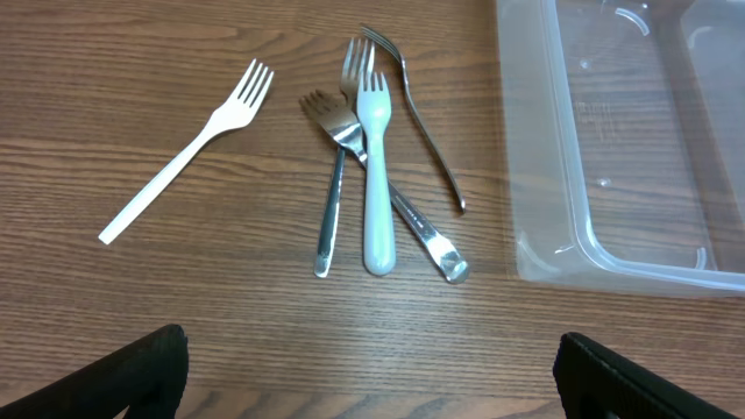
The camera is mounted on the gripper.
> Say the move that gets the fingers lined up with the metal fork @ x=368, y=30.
left 0.004 m, up 0.068 m
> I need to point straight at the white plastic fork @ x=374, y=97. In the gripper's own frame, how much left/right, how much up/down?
right 0.001 m, up 0.023 m
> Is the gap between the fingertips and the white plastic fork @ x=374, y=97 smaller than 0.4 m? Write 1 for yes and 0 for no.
1
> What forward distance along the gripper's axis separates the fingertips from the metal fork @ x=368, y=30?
0.300 m
